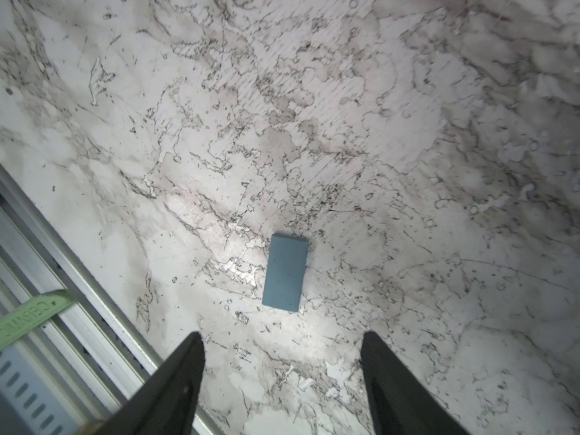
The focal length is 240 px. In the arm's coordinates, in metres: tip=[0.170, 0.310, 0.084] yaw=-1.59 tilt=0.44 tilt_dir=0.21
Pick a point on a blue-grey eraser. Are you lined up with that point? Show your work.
Blue-grey eraser: at (287, 248)
Going straight down, the gripper lands at: (296, 291)
Gap right in the image ~ -0.006 m
Gap up in the image ~ 0.026 m
Image right, in the arm's axes = (cos(yaw), sin(yaw)) = (cos(-1.59), sin(-1.59)) = (-0.019, -1.000)
Image up, in the arm's axes = (-sin(yaw), cos(yaw)) = (1.000, -0.019)
Move = gap right * image right + gap up * image up = -0.006 * (-0.019, -1.000) + 0.026 * (1.000, -0.019) = (0.026, 0.006) m
New position = tip + move = (0.170, 0.310) + (0.026, 0.006) = (0.196, 0.316) m
Distance to move = sqrt(0.026**2 + 0.006**2) = 0.027 m
Lined up (within 0.02 m)? 0.027 >= 0.02, so no
